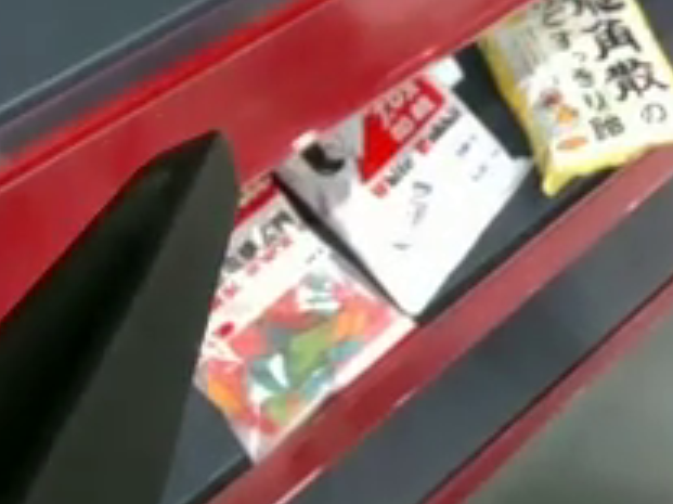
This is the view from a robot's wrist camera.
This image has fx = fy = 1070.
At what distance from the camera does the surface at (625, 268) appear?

The surface at (625, 268) sits about 110.3 cm away.

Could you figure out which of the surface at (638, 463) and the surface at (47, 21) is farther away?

The surface at (638, 463).

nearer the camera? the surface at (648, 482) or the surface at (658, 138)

Should be the surface at (658, 138).

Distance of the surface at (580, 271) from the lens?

Somewhere near 110.2 cm.

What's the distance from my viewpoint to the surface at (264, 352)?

That's 63.1 cm.

